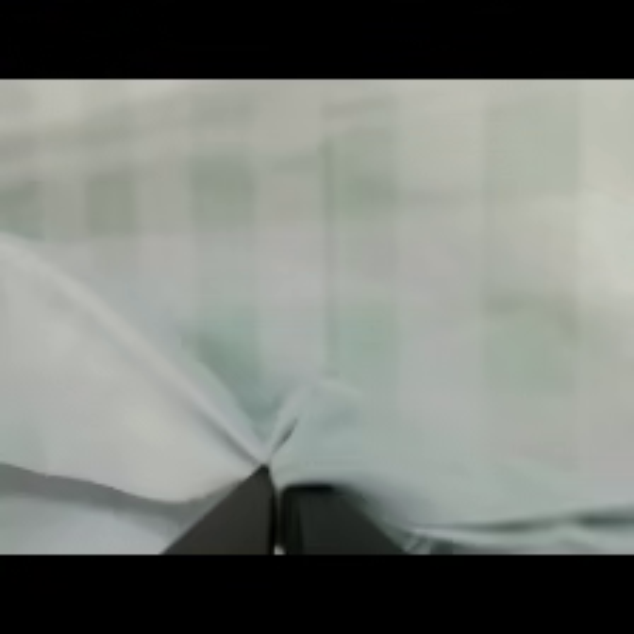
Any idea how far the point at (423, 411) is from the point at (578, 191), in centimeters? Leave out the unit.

12

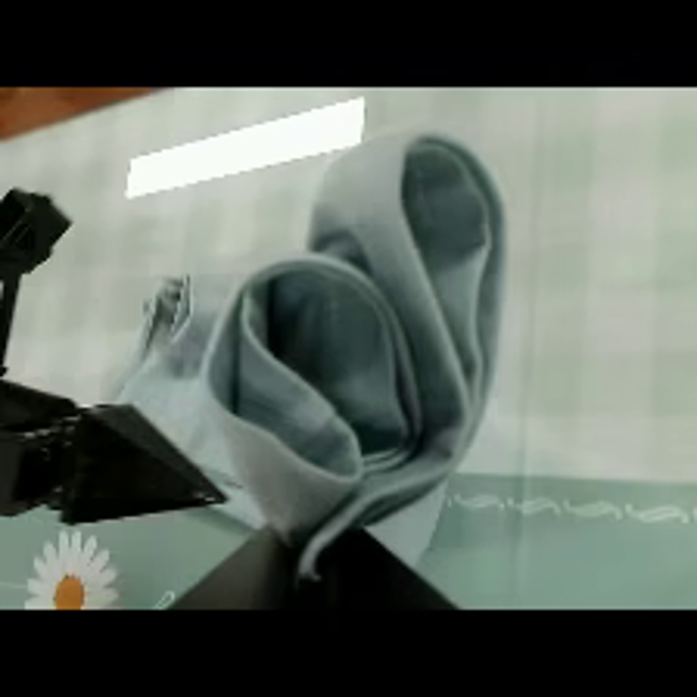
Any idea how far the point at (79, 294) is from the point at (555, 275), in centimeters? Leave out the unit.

46

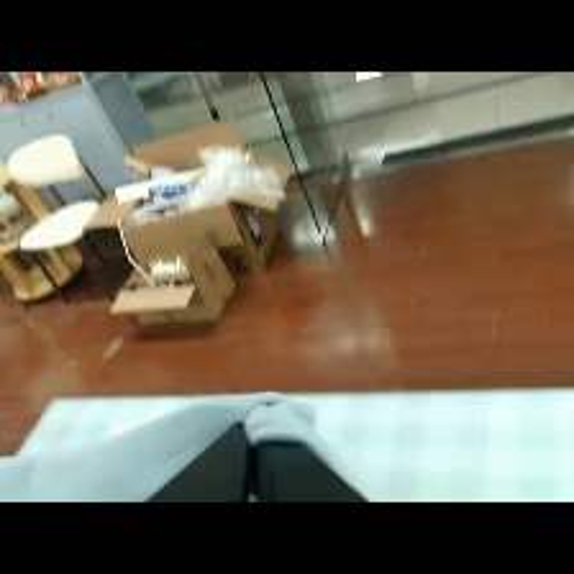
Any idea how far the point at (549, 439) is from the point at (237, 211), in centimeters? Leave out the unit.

112

